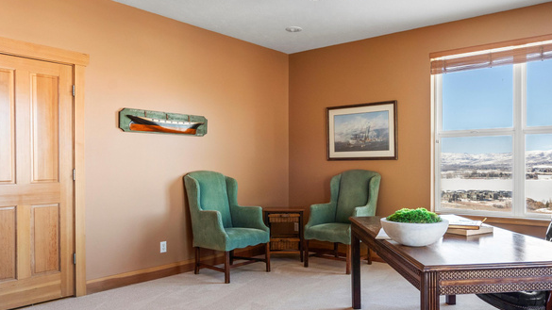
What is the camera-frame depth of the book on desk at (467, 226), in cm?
261.1
